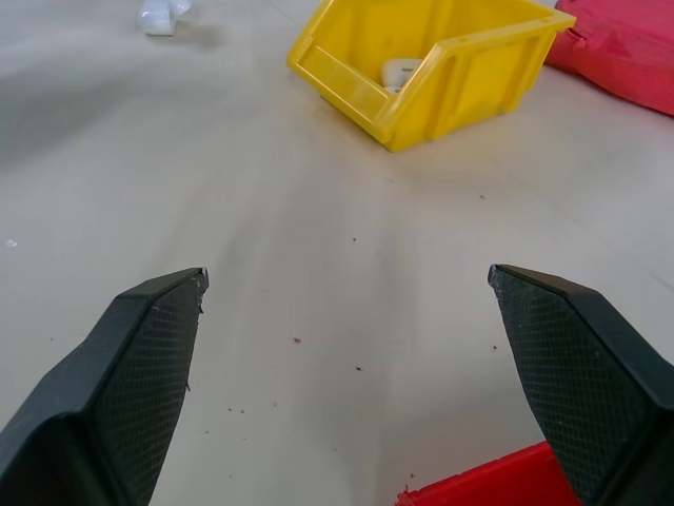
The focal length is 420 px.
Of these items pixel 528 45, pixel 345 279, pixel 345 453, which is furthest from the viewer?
pixel 528 45

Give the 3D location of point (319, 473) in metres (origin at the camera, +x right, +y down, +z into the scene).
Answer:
(-0.003, 0.075, 0.140)

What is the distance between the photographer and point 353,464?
0.469 ft

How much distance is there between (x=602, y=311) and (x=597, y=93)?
37.1 cm

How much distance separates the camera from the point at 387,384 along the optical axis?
0.539 ft

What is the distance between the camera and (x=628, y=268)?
0.224 metres

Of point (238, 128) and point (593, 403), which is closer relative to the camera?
point (593, 403)

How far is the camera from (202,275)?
10.3 centimetres

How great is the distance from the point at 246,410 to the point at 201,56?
30.4 centimetres

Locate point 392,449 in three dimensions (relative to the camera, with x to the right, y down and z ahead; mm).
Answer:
(22, 70, 147)

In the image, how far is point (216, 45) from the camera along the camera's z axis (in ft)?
1.179

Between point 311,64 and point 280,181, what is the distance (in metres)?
0.100

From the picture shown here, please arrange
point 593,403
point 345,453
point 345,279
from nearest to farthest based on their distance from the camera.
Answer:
point 593,403 → point 345,453 → point 345,279

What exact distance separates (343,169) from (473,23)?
7.51 inches

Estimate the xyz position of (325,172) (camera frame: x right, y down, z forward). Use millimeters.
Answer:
(-2, -49, 256)

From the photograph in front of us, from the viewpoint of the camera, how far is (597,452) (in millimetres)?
64

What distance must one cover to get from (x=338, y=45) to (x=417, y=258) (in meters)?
0.192

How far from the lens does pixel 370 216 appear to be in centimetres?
23.2

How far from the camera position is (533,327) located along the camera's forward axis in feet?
0.272

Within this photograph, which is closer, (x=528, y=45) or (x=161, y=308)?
(x=161, y=308)

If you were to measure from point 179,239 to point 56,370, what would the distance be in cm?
15.4

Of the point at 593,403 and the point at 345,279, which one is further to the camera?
the point at 345,279

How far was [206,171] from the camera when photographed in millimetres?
247
